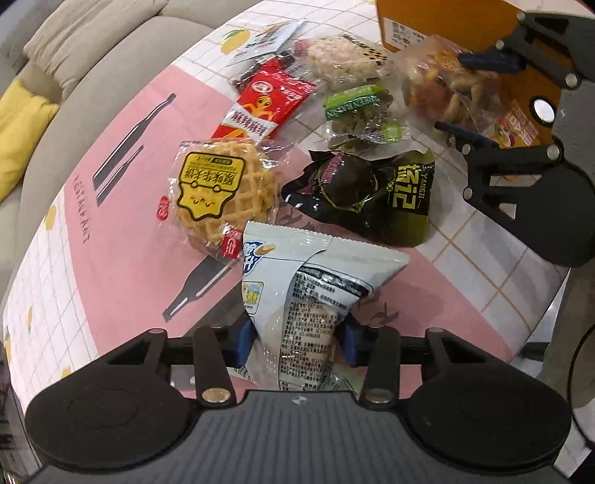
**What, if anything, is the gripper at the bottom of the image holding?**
The gripper is holding a white and pale blue snack packet with printed text on it.

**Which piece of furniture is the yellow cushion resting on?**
The light-coloured sofa.

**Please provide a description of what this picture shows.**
The picture shows a black robotic gripper grasping a packet above a pink and white tabletop scattered with packaged snacks, with another black gripper at the right and a sofa in the background.

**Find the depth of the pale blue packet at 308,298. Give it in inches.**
Approx. 4.8 in

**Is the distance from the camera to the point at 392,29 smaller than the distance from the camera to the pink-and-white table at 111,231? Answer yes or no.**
Yes

